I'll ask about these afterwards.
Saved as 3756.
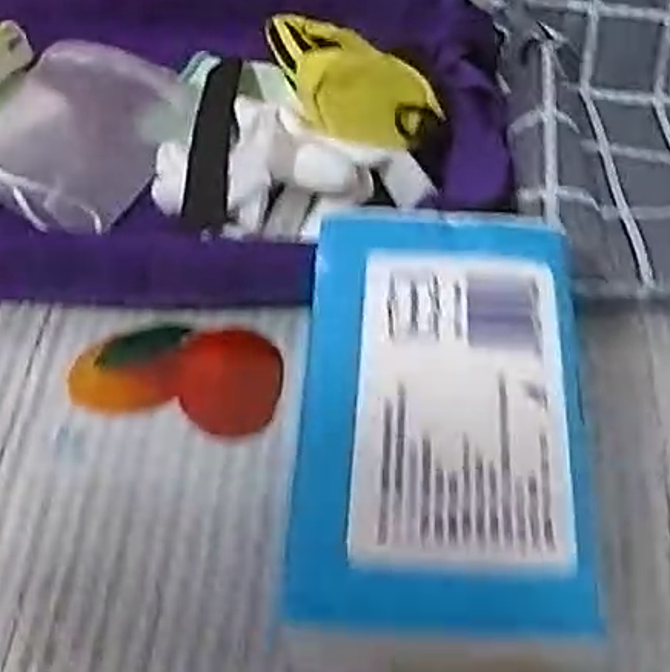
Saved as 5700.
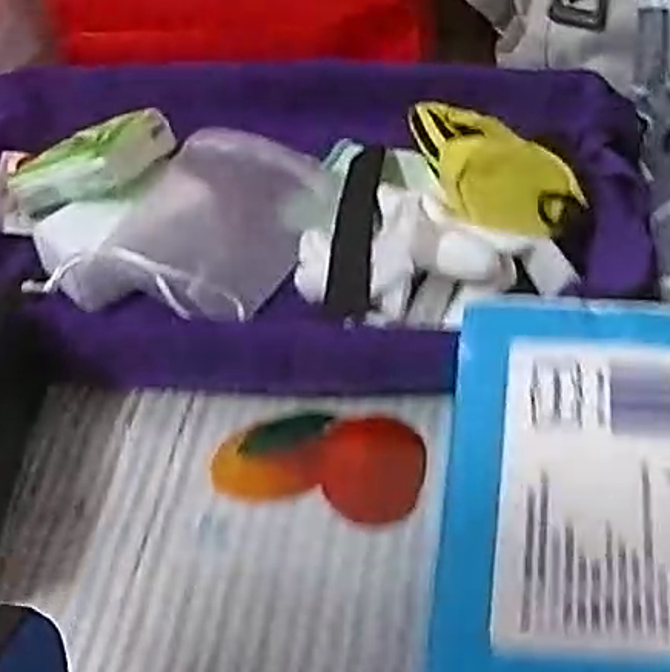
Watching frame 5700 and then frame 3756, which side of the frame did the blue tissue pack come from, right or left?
right
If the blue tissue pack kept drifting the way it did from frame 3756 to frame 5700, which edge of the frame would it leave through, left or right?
right
